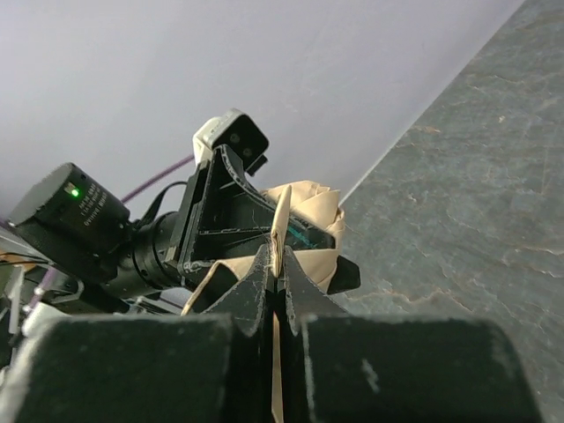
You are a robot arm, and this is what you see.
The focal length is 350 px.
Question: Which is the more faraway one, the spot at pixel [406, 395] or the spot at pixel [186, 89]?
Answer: The spot at pixel [186, 89]

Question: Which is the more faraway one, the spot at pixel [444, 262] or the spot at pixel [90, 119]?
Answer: The spot at pixel [90, 119]

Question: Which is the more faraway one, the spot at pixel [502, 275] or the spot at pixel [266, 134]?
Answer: The spot at pixel [266, 134]

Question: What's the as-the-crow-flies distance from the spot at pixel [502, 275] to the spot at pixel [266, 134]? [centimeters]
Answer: 43.4 cm

